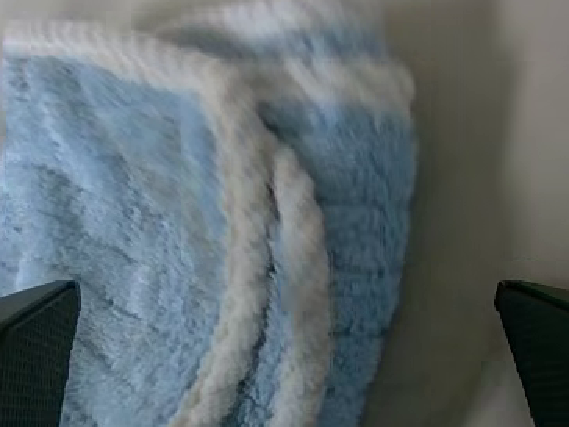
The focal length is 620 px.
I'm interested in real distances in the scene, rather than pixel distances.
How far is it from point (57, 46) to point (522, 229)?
115 millimetres

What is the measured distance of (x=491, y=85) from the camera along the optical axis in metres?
0.111

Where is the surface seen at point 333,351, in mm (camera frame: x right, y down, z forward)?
(8, 22, 101)

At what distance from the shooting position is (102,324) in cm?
14.7

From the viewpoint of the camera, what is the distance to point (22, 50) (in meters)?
0.161

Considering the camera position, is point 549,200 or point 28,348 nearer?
point 28,348

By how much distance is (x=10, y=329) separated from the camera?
0.070 meters

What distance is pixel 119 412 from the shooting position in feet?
0.439

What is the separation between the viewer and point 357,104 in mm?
100

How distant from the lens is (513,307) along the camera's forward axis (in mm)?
93

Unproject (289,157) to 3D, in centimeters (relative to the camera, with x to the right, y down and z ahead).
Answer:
(0.1, -0.9, 10.1)

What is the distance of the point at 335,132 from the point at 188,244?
0.043 metres

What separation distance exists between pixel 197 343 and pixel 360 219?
0.042 metres

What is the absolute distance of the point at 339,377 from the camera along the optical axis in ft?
0.339

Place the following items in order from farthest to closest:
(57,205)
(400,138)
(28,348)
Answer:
(57,205)
(400,138)
(28,348)

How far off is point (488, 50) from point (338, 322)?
0.054m

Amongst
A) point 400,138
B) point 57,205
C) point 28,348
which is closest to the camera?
point 28,348

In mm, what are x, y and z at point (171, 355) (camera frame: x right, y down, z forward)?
(-23, 29, 125)

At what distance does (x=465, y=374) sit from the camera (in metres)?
0.105

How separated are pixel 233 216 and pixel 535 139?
2.00 inches

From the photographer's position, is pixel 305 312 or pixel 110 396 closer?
pixel 305 312

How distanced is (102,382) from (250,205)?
7.0cm

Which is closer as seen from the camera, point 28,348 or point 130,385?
point 28,348
